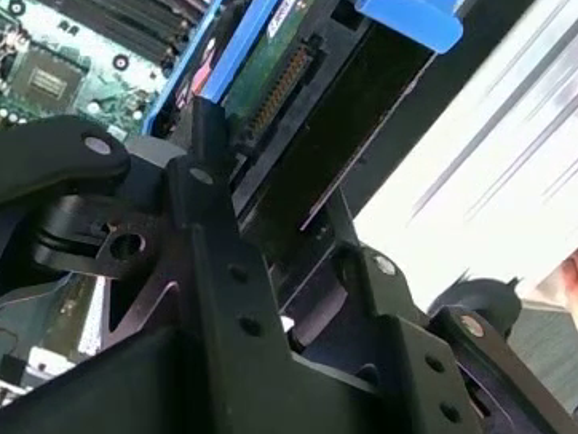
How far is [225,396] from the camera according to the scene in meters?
0.07

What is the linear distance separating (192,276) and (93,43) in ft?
1.17

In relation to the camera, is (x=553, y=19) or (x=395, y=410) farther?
(x=553, y=19)

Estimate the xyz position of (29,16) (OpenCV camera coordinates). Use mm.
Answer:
(-167, -130, 388)

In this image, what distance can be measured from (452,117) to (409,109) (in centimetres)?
21.3

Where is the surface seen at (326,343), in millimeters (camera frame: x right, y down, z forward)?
(7, 24, 122)

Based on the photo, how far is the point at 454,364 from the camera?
0.10 metres

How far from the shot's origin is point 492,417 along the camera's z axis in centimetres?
11.1

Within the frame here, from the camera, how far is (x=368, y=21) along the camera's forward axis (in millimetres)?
117

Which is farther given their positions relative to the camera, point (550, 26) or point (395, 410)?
point (550, 26)

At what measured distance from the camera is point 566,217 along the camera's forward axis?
531 mm

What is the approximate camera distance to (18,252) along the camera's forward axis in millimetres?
98

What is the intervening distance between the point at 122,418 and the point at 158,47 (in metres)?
0.37

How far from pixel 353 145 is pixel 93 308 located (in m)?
0.38

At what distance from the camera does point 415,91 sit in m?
0.27

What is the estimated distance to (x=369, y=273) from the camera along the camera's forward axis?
0.12m

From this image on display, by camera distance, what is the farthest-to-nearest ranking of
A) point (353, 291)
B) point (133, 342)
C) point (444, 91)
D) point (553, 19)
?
point (553, 19), point (444, 91), point (353, 291), point (133, 342)

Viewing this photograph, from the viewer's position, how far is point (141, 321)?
100 mm

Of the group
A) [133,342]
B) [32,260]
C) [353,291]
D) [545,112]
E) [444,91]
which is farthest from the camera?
[545,112]

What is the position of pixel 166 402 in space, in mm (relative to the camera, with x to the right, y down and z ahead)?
(-14, 22, 73)

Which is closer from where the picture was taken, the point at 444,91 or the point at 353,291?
the point at 353,291

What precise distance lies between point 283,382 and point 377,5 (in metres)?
0.07
